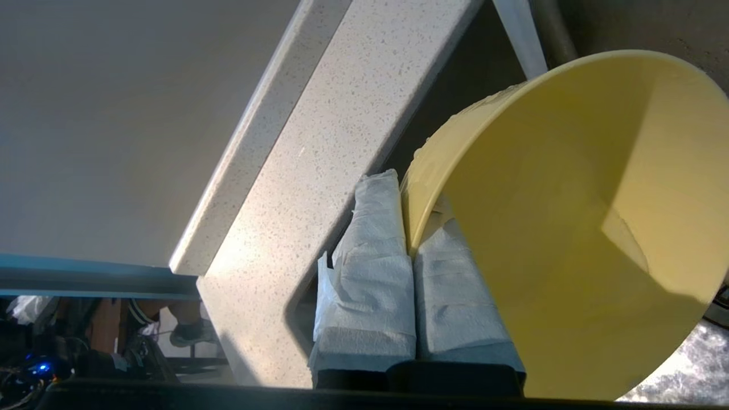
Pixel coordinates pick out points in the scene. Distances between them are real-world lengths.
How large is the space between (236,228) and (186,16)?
234 millimetres

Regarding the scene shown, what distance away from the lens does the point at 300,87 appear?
0.421 meters

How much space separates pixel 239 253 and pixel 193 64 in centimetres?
21.6

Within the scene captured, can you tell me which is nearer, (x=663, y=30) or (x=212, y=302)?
(x=663, y=30)

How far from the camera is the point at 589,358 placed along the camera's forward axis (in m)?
0.172

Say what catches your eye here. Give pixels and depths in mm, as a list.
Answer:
- pale yellow bowl [569, 228]: 183 mm

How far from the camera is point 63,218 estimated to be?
0.415 metres

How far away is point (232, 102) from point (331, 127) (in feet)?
0.476

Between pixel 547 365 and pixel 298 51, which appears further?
pixel 298 51

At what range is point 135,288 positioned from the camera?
492 mm

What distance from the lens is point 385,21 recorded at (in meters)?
0.362

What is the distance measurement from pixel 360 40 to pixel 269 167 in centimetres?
17.2

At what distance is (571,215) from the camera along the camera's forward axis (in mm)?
180

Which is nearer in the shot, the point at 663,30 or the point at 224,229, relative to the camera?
the point at 663,30

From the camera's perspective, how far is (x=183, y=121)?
1.387 feet

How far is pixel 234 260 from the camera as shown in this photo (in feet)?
1.420

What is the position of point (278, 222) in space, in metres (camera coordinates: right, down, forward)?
(-0.095, 0.018, 0.396)

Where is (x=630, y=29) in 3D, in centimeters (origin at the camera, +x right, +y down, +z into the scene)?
(24.5, -16.5, 33.9)
